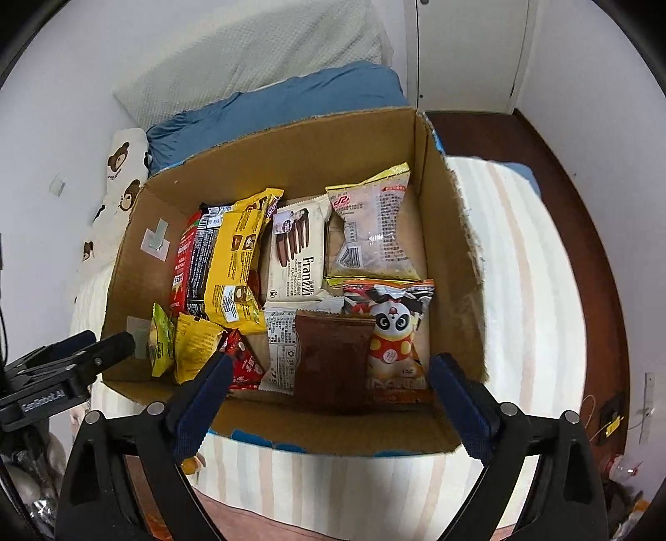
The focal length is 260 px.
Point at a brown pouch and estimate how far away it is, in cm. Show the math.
Pixel: (331, 373)
Endpoints: (300, 360), (367, 365)
Size in the image = sqrt((367 - 300)^2 + (365 - 360)^2) = 67 px
Physical size: about 5.2 cm
Depth = focal length * physical size / size in the image = 260 * 5.2 / 67 = 20.2 cm
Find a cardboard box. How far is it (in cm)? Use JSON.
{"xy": [306, 156], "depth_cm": 22.7}
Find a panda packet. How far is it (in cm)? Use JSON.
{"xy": [396, 305], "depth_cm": 19.7}
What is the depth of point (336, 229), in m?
0.236
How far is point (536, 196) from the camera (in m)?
0.243
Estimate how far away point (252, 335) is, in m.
0.258
